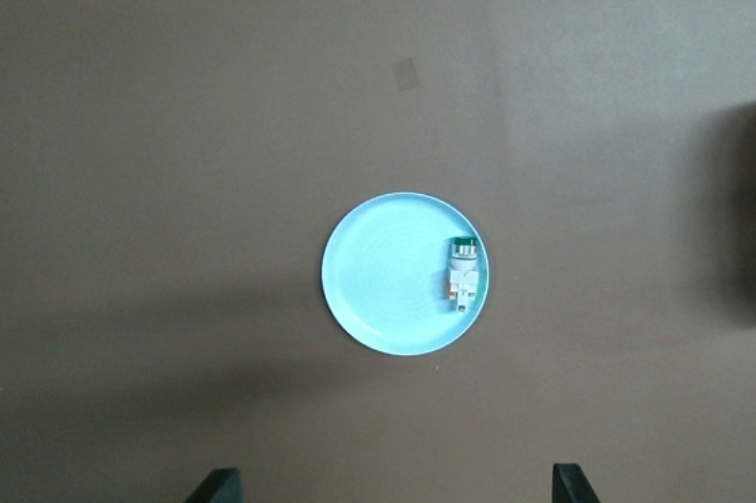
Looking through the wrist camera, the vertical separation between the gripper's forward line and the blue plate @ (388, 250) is 5.7 cm up.
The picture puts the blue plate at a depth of 59.2 cm.
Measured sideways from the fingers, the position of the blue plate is 4.0 cm to the left.
